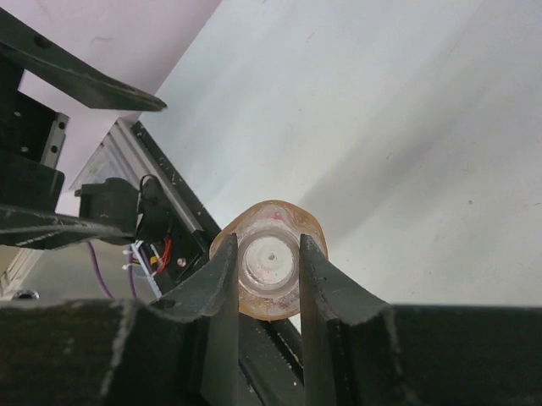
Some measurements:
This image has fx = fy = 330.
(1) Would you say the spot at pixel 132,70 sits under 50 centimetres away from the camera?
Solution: Nope.
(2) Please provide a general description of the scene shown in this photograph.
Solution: Two dark gripper fingers in the foreground meet around a rounded, translucent amber item with a whitish circular top. A broad, pale surface fills much of the background. Black mechanical parts and several coloured wires are visible on the left.
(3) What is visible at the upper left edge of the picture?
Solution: It is a black mechanical device with pointed, jaw-like parts.
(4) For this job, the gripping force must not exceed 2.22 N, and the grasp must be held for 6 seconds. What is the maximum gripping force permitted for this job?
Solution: The maximum permitted gripping force is 2.22 N.
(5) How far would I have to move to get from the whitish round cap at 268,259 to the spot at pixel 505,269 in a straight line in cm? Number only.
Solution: 28.7
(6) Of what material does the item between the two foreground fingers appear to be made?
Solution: It appears to be made of plastic.
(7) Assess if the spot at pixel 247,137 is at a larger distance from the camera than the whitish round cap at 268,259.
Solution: Yep.
